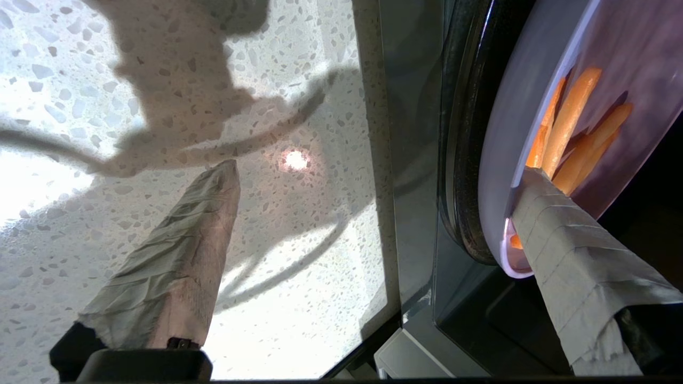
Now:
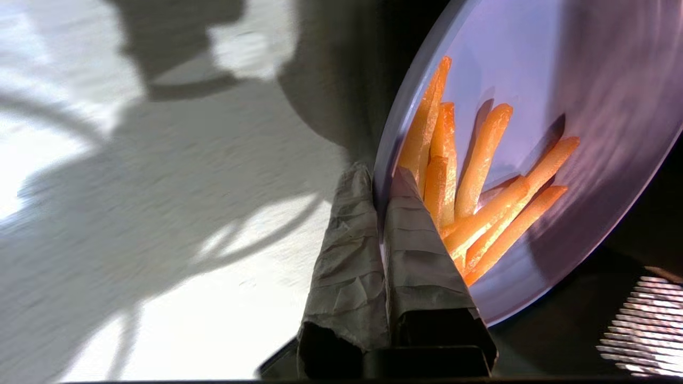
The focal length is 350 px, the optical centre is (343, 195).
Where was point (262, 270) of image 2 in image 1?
[290, 325]
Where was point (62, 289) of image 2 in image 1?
hidden
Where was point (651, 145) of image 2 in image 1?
out of view
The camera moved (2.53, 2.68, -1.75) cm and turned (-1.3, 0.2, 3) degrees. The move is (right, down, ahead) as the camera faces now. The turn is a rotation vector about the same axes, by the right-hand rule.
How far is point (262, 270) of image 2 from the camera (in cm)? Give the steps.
Same point in image 1: (290, 325)
Lens distortion: small
With the camera's turn undone = (290, 325) rotated by (1.3, -0.2, -3) degrees = (296, 319)
Parallax in y = 319 - 270 = 49 px
Pixels from centre = 319 - 195 = 124 px
Depth = (focal length * move down - pixels from centre * move ahead) / parallax = (350 * 2.68 - 124 * (-1.75)) / 49 = (938 - (-217)) / 49 = 1155 / 49 = 23.6 cm
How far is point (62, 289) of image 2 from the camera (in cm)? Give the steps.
Same point in image 1: hidden, so can't triangulate
Estimated depth ≈ 15.4 cm
